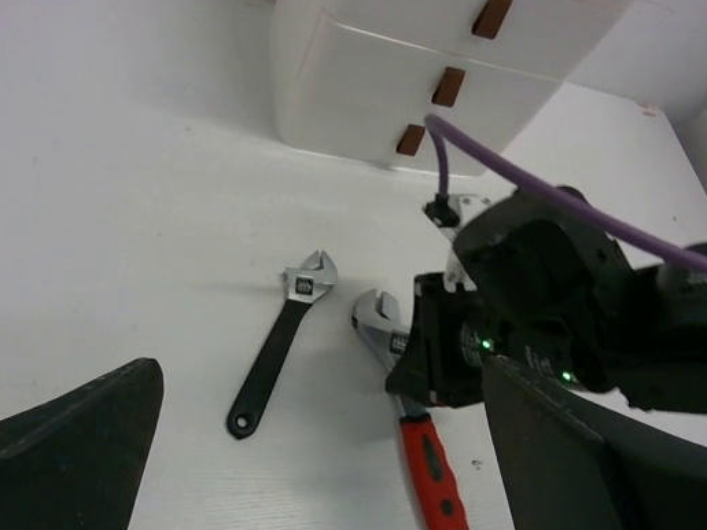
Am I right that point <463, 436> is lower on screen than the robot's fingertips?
yes

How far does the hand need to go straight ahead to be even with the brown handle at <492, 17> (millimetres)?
385 mm

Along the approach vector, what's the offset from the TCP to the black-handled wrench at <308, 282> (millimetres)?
240 mm

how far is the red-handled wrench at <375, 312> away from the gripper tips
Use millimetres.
336 mm

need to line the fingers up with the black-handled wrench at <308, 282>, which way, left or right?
left

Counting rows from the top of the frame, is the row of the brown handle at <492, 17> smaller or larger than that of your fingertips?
smaller

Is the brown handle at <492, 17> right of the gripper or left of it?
right

